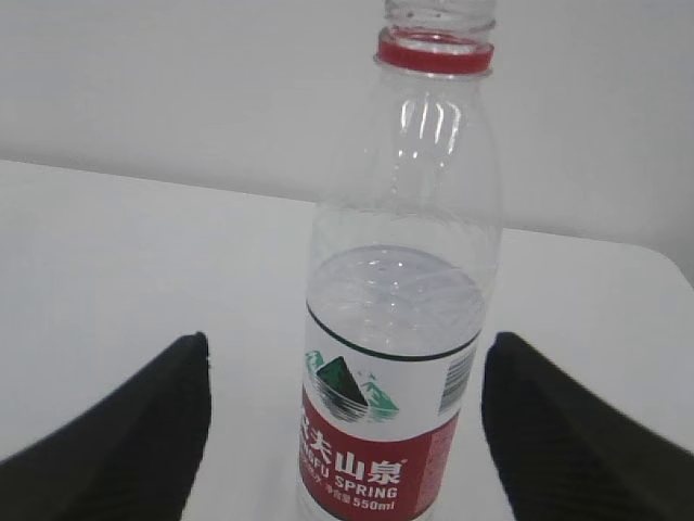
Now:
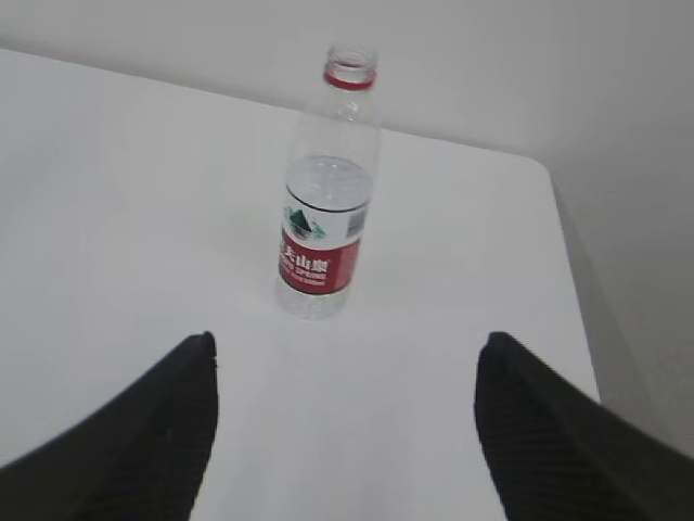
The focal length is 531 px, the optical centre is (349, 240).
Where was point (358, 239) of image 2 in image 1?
[457, 411]
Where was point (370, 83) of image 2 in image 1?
[482, 58]
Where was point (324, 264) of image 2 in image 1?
[395, 469]
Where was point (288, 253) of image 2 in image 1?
[319, 445]
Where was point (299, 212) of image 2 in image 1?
[339, 362]
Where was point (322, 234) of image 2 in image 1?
[390, 409]
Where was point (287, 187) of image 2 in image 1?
[311, 311]
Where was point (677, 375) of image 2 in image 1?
out of view
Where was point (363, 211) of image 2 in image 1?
[470, 354]
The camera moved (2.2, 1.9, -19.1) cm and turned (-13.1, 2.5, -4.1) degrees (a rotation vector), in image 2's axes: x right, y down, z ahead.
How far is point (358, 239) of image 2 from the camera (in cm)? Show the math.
Match in image 1: (457, 411)
Lens distortion: small
Without the rotation = (457, 411) rotated by (13.1, -2.5, 4.1) degrees = (421, 289)
Disparity in x = 421 - 358 = 63 px
Pixels from centre = 421 - 349 = 72 px
Depth = (focal length * move right - pixels from centre * move ahead) / disparity = (531 * 2.2 - 72 * (-19.1)) / 63 = (1168.2 - (-1375.2)) / 63 = 2543.4 / 63 = 40.4 cm
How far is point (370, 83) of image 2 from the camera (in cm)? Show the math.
Match in image 1: (482, 58)
Lens distortion: small
Without the rotation = (482, 58) rotated by (13.1, -2.5, 4.1) degrees = (490, -78)
Disparity in y = -78 - 83 = -161 px
Pixels from centre = -78 - 240 = -318 px
Depth = (focal length * move down - pixels from centre * move ahead) / disparity = (531 * 1.9 - (-318) * (-19.1)) / (-161) = (1008.9 - 6073.8) / (-161) = -5064.9 / (-161) = 31.5 cm
